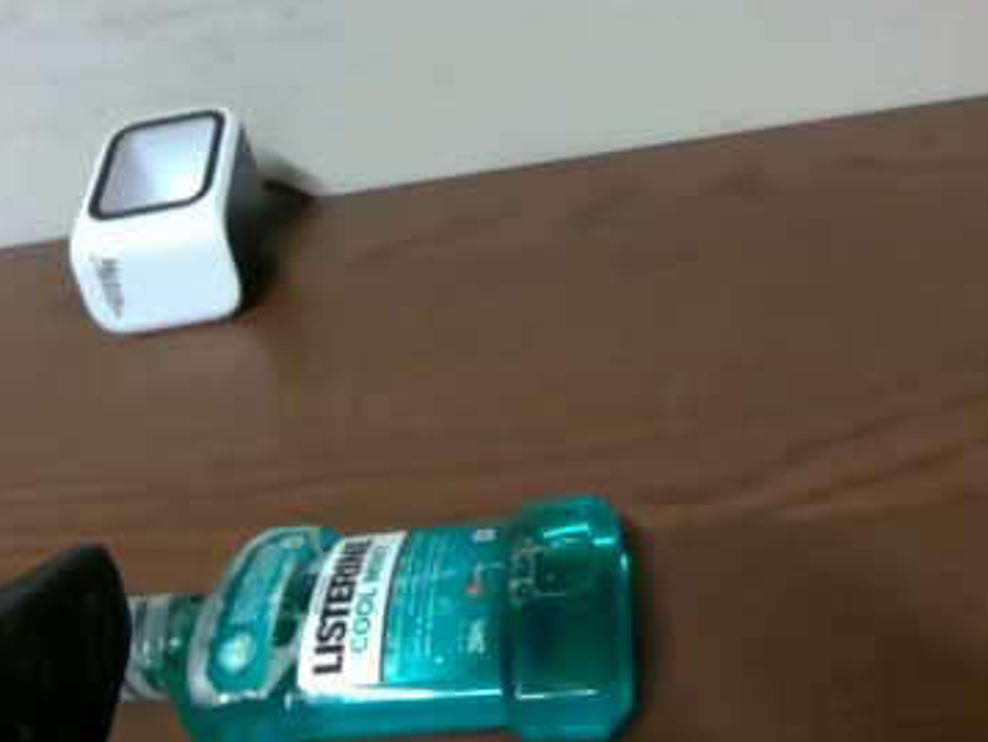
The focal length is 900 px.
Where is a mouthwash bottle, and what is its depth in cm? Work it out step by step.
Position in the image: (451, 627)
Edge pixels: (371, 537), (383, 735)
Size in pixels = sqrt((383 - 371)^2 + (735 - 537)^2) = 198 px
Real size ≈ 5.7 cm
Depth = focal length * real size / size in pixels = 900 * 5.7 / 198 = 25.9 cm
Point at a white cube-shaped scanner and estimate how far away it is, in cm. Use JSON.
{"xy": [169, 224], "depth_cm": 47.0}
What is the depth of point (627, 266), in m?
0.475
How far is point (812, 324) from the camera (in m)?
0.405
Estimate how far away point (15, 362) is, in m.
0.496
